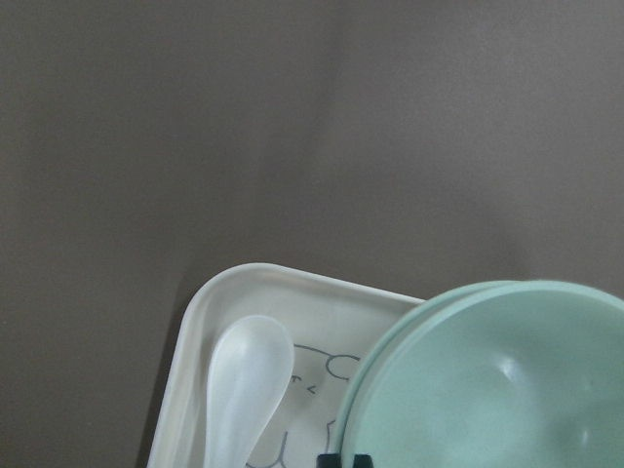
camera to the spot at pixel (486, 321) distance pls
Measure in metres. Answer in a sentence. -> The camera sees the spot at pixel (486, 321) at a depth of 0.19 metres.
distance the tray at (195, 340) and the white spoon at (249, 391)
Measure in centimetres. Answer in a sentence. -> The straight-line distance between the tray at (195, 340) and the white spoon at (249, 391) is 3 centimetres.
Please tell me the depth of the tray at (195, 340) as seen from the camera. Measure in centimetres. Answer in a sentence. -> The tray at (195, 340) is at a depth of 21 centimetres.
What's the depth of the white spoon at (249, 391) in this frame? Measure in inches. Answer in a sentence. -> From where the picture was taken, the white spoon at (249, 391) is about 8 inches away.
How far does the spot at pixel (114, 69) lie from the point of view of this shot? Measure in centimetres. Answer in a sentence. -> The distance between the lens and the spot at pixel (114, 69) is 21 centimetres.
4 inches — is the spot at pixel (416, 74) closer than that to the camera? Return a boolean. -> False
